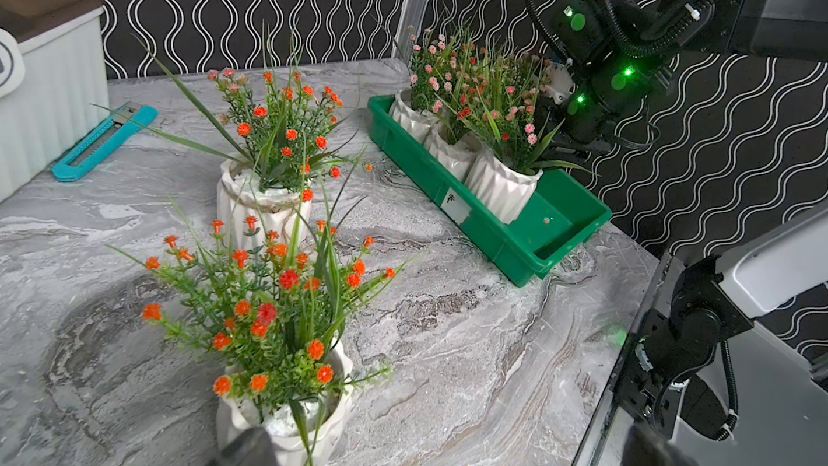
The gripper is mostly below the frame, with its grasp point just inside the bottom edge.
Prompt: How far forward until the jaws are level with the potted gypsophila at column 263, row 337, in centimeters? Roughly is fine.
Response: Estimated 10 cm.

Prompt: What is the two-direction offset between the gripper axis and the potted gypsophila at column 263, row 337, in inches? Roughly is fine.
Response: Move the gripper 4 in to the left and 2 in down.

